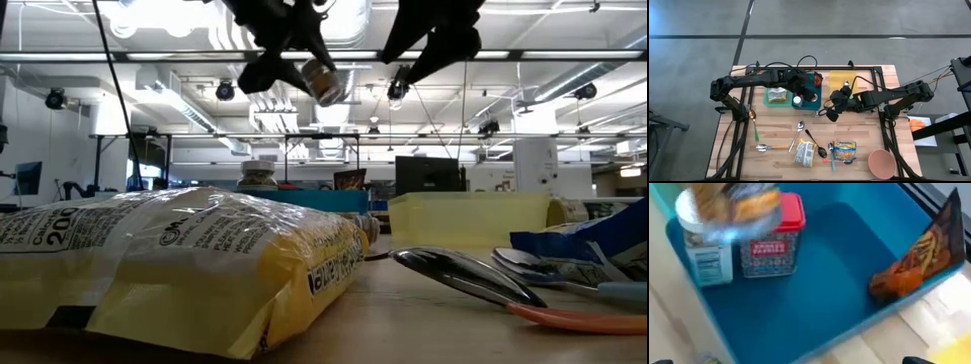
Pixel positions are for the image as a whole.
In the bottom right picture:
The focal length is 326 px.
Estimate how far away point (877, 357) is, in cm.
34.1
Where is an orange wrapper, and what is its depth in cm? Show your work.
Position in the image: (917, 253)
Opposite edges: (887, 301), (963, 220)
Size in the image = √((963 - 887)² + (301 - 220)²) = 111 px
Real size ≈ 10.4 cm
Depth = focal length · real size / size in the image = 326 · 10.4 / 111 = 30.5 cm
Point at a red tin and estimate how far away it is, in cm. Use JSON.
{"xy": [774, 241], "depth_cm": 32.1}
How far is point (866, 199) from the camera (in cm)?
41.4
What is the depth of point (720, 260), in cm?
31.9
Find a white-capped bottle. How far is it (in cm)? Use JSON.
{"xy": [705, 257], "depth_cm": 31.0}
